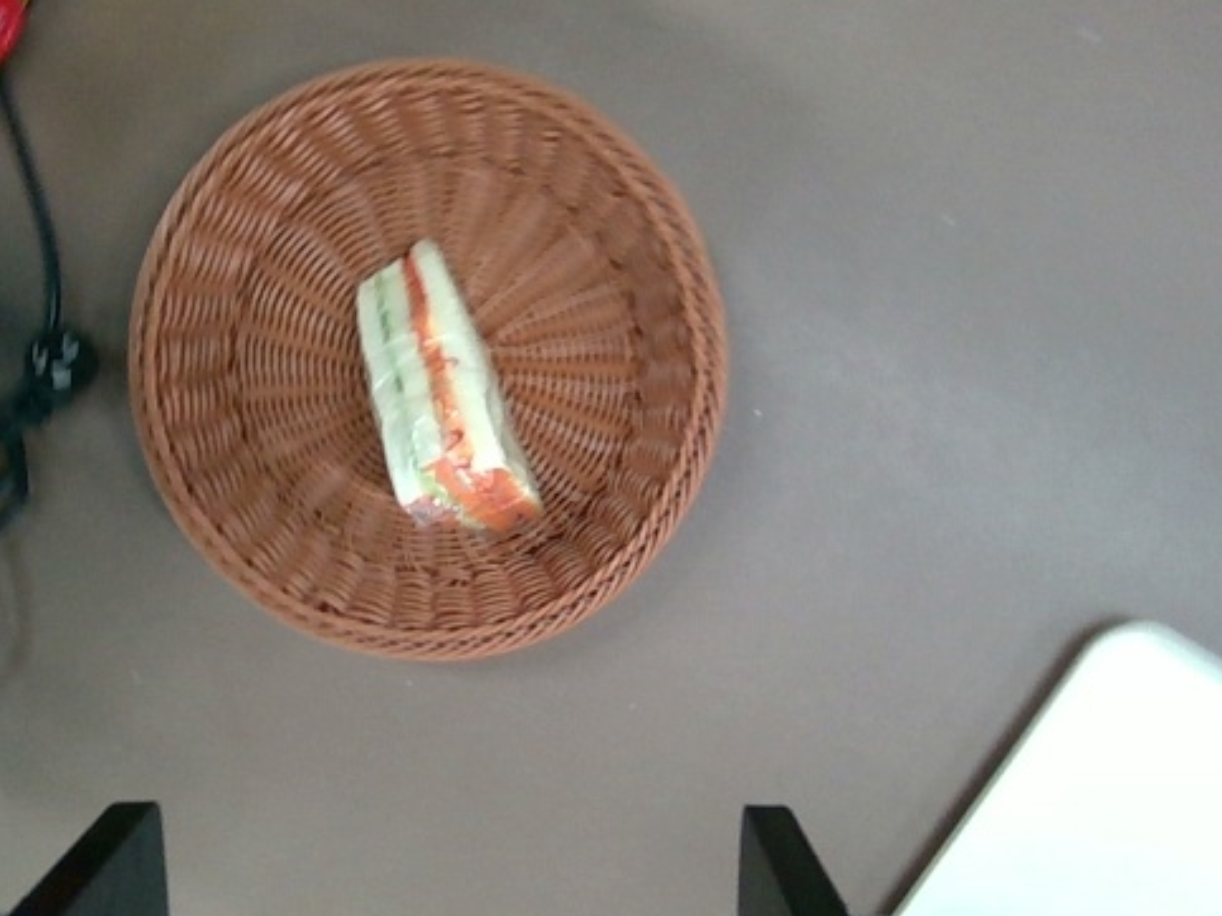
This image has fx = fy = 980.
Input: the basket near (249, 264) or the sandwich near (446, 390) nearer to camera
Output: the sandwich
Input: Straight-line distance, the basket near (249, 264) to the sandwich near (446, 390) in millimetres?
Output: about 153 millimeters
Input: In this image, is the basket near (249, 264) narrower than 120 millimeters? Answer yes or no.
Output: no
